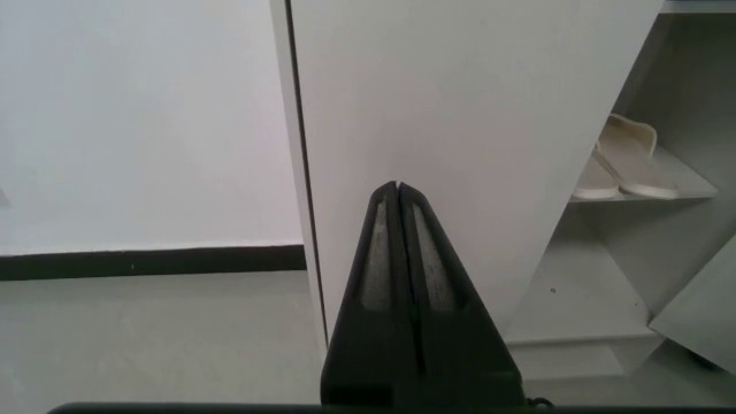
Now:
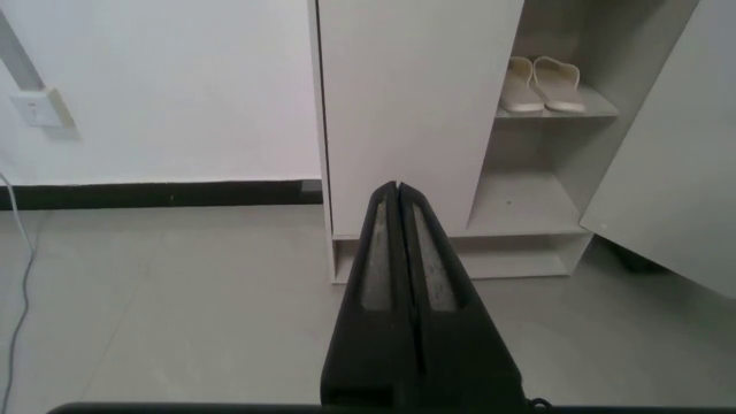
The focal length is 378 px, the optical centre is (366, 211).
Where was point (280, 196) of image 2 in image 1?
[263, 263]
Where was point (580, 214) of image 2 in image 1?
[650, 313]
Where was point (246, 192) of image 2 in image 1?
[222, 260]
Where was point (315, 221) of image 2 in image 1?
[306, 297]
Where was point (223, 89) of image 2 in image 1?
[185, 145]
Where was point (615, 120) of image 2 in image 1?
[710, 200]
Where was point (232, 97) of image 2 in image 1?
[197, 154]
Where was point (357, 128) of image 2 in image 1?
[356, 241]
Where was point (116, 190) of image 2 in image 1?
[62, 260]
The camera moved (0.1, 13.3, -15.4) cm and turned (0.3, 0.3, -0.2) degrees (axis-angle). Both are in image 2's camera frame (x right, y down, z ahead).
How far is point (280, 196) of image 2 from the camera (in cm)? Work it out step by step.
Match in image 1: (263, 263)
Lens distortion: small
Corrected for the turn = (263, 263) rotated by (-0.3, -0.3, 0.2) degrees = (261, 265)
Shift in y = 265 - 196 = 69 px
Pixels from centre = 265 - 211 = 54 px
Depth = (focal length · move down - pixels from centre · move ahead) / shift = (378 · 13.3 - 54 · (-15.4)) / 69 = (5027.4 - (-831.6)) / 69 = 5859 / 69 = 84.9 cm
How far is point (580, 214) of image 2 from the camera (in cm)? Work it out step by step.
Match in image 1: (650, 313)
Lens distortion: small
Corrected for the turn = (650, 313) rotated by (-0.3, -0.3, 0.2) degrees = (647, 316)
Shift in y = 316 - 214 = 102 px
Pixels from centre = 316 - 211 = 105 px
Depth = (focal length · move down - pixels from centre · move ahead) / shift = (378 · 13.3 - 105 · (-15.4)) / 102 = (5027.4 - (-1617)) / 102 = 6644.4 / 102 = 65.1 cm
